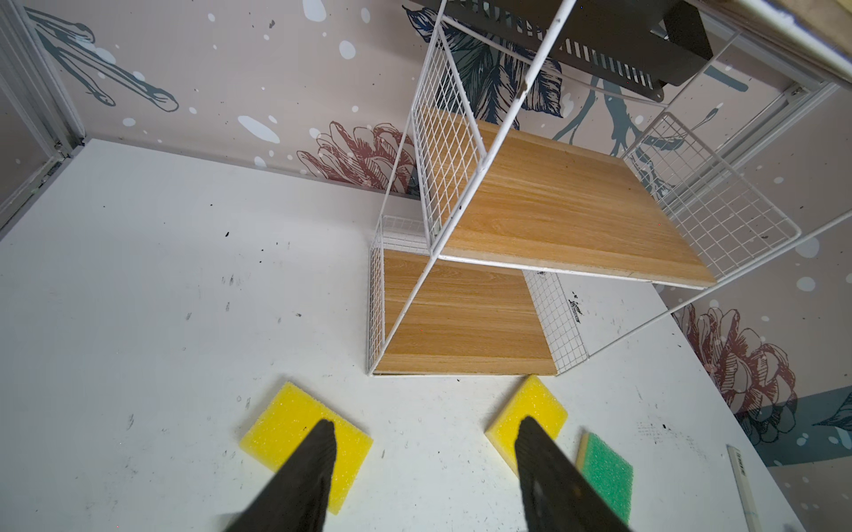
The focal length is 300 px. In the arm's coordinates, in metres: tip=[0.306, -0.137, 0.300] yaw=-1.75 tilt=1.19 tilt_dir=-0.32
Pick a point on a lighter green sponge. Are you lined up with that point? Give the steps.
Lighter green sponge: at (608, 471)
Going straight down, the gripper lands at: (327, 502)
Gap right in the picture ≈ 0.353 m
Gap up in the picture ≈ 0.030 m
Picture right, in the arm's axes = (cos(yaw), sin(yaw)) = (cos(-1.75), sin(-1.75)) = (-0.178, -0.984)
Picture up, in the arm's axes = (-sin(yaw), cos(yaw)) = (0.984, -0.178)
Move = gap right · picture right + gap up · picture up = 0.353 · (-0.178, -0.984) + 0.030 · (0.984, -0.178) = (-0.033, -0.353) m
Goal = tip + move = (0.306, -0.137) + (-0.033, -0.353) = (0.273, -0.490) m
Distance to move = √((-0.033)² + (-0.353)²) = 0.355 m
Lined up (within 0.02 m)? 0.355 ≥ 0.02, so no
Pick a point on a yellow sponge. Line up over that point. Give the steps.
Yellow sponge: at (294, 412)
Going straight down, the gripper lands at: (327, 502)
Gap right in the picture ≈ -0.050 m
Gap up in the picture ≈ 0.069 m
Picture right, in the arm's axes = (cos(yaw), sin(yaw)) = (cos(-1.75), sin(-1.75)) = (-0.178, -0.984)
Picture up, in the arm's axes = (-sin(yaw), cos(yaw)) = (0.984, -0.178)
Move = gap right · picture right + gap up · picture up = -0.050 · (-0.178, -0.984) + 0.069 · (0.984, -0.178) = (0.077, 0.037) m
Goal = tip + move = (0.306, -0.137) + (0.077, 0.037) = (0.383, -0.100) m
Distance to move = √(0.077² + 0.037²) = 0.085 m
Lined up to begin with (within 0.02 m)? 0.085 ≥ 0.02, so no
